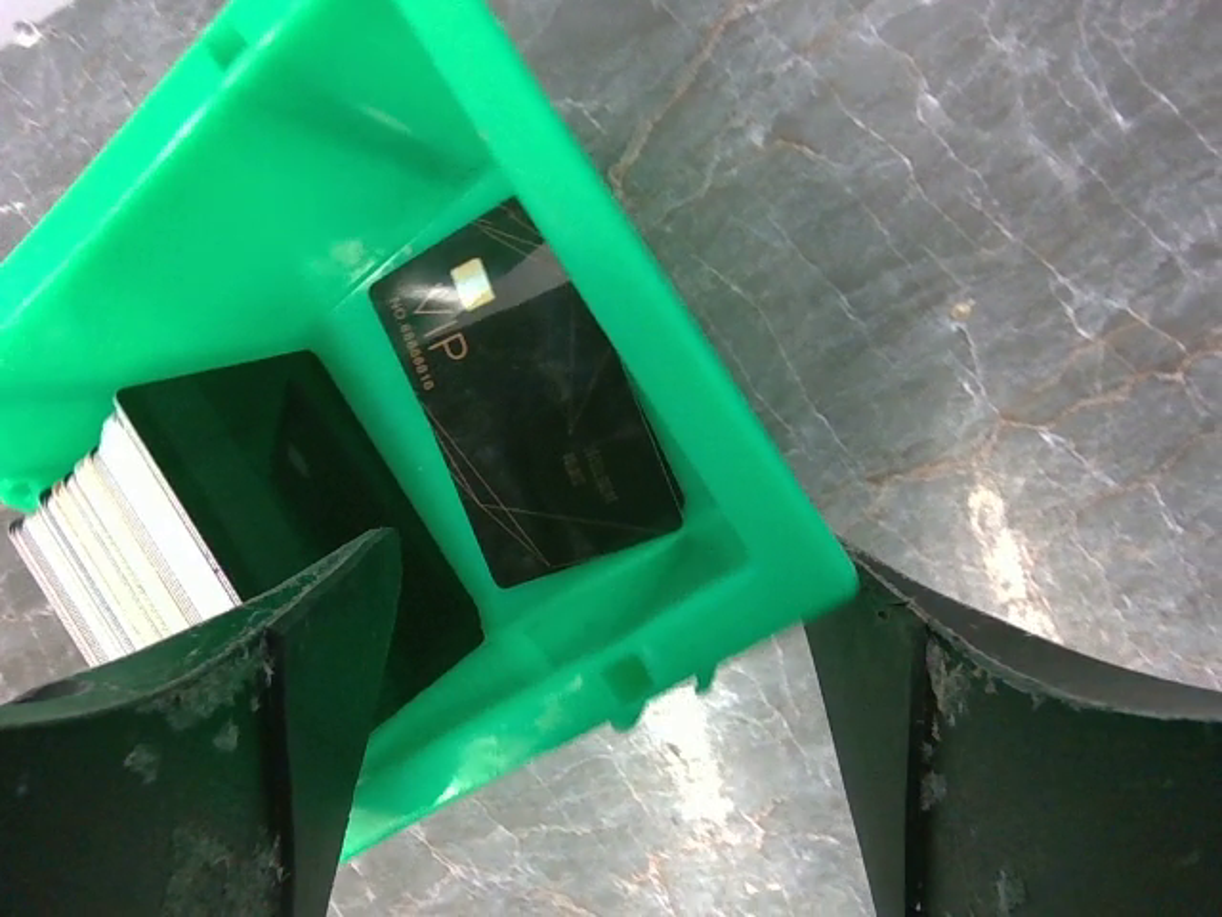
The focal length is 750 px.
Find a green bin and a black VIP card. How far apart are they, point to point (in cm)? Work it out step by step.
Green bin: at (325, 138), depth: about 14.9 cm
Black VIP card: at (520, 381), depth: about 18.1 cm
Gap in the image plane: about 5.8 cm
Depth gap = 18.1 - 14.9 = 3.2 cm
Straight-line distance = sqrt(gap in the image plane^2 + depth gap^2) = sqrt(5.8^2 + 3.2^2) = 6.6 cm
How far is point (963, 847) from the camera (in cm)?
8.4
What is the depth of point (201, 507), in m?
0.161
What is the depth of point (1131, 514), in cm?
15.7
